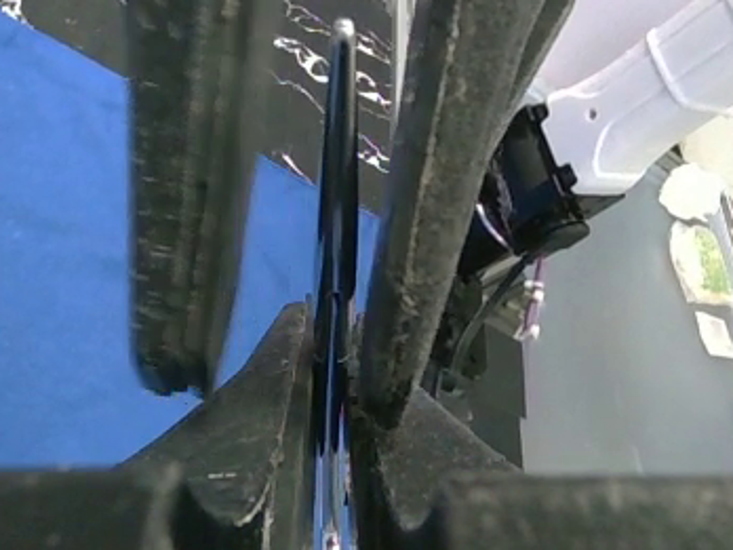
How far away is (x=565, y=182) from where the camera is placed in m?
0.507

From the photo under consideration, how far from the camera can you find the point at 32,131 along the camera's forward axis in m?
0.425

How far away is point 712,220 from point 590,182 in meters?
0.524

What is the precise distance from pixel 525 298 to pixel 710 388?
10.95 inches

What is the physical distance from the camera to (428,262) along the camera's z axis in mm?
85

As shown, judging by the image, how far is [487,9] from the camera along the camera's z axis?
2.92 inches

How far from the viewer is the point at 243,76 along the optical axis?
0.079 m

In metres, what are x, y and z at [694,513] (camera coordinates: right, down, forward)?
(0.013, 0.009, 0.034)

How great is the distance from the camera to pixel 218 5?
71 mm

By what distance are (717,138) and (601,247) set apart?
1944 mm

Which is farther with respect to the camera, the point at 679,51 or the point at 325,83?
the point at 325,83

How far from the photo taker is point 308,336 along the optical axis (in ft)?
0.418

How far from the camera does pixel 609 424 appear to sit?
0.685 metres

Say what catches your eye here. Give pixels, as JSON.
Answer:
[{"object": "slender steel instrument", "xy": [338, 180]}]

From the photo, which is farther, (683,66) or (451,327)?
(451,327)

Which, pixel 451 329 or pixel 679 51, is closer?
pixel 679 51

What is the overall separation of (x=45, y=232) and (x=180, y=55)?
366 millimetres

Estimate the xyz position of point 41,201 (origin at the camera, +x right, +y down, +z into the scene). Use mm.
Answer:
(-165, -38, 413)
